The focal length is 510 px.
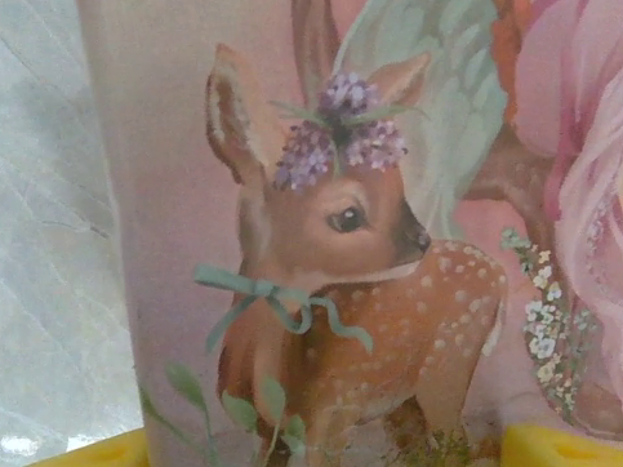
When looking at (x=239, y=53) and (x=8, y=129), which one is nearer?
(x=239, y=53)

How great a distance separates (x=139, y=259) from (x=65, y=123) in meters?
0.09

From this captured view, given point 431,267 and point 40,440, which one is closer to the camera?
point 431,267

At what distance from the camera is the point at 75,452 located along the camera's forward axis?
80 millimetres

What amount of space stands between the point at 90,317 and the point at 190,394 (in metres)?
0.09

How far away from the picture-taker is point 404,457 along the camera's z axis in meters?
0.08

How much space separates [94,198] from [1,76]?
0.113 feet

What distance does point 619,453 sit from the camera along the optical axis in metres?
0.07

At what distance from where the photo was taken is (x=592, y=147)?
0.08 metres

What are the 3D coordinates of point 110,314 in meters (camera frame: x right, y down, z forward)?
(-0.056, 0.023, 0.143)

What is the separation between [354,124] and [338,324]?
27 millimetres

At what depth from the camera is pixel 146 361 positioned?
64 mm

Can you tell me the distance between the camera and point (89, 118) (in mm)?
133

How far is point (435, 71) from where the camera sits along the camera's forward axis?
66mm

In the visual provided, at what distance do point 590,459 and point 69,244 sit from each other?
0.419ft

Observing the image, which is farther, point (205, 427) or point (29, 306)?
point (29, 306)

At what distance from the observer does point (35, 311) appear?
136 mm

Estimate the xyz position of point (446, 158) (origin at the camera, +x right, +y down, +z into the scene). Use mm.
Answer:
(19, -10, 69)

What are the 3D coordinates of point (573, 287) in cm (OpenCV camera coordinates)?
(4.3, 0.9, 8.1)

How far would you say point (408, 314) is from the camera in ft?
0.24

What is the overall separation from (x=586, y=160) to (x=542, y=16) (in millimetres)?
23
